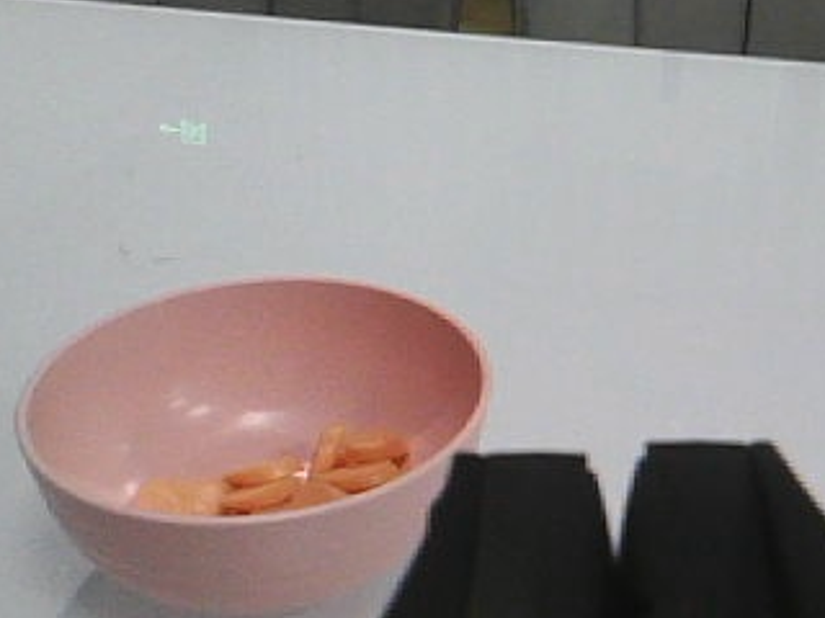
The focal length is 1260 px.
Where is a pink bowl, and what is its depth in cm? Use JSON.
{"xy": [199, 382], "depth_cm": 42.1}
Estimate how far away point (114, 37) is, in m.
0.88
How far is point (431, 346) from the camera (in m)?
0.43
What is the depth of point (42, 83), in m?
0.79
